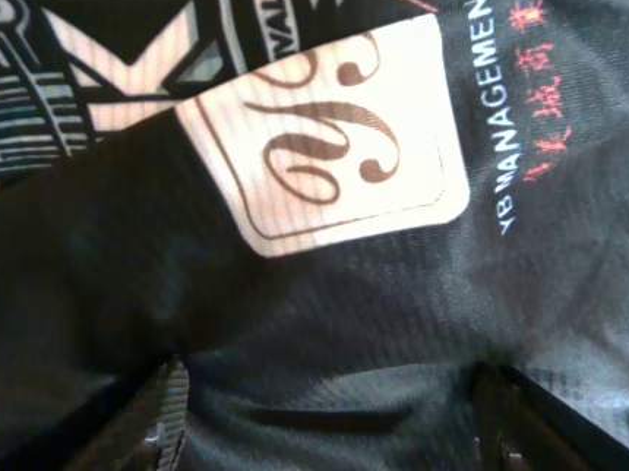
**Question:** In end-effector terms, how much left/right and up/down until the tool tip points at the fabric near x=606, y=275? Report lengths in inches.
**Answer:** Right: 2.3 in and up: 0.6 in

**Question:** Along the direction of approach, how far does the fabric near x=606, y=275 lie ahead of the tips? Report lengths in inches.
**Answer:** 0.6 in

